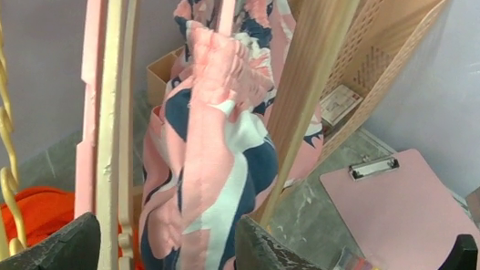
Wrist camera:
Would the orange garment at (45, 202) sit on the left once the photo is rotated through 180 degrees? no
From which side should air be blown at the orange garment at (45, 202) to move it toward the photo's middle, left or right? left
